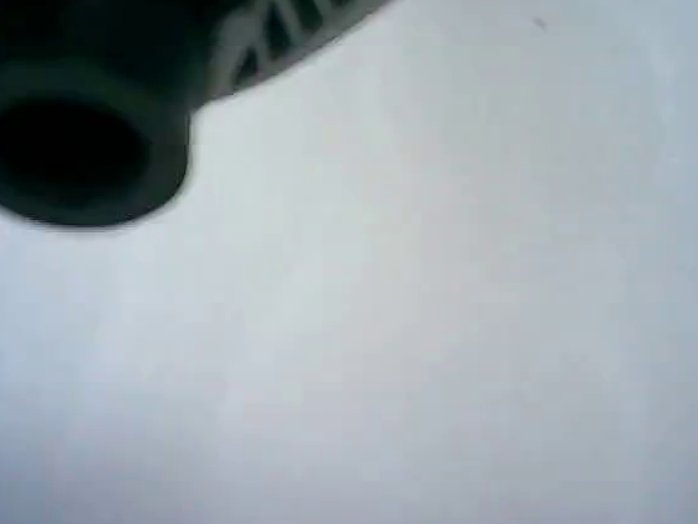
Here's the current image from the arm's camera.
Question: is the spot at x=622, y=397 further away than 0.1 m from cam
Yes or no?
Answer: yes

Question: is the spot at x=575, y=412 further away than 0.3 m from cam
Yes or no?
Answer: no

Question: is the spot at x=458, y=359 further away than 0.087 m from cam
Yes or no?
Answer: yes

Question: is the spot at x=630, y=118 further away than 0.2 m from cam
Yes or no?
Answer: no

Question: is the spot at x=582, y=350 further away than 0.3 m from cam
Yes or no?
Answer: no

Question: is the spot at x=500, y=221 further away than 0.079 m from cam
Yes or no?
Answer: yes

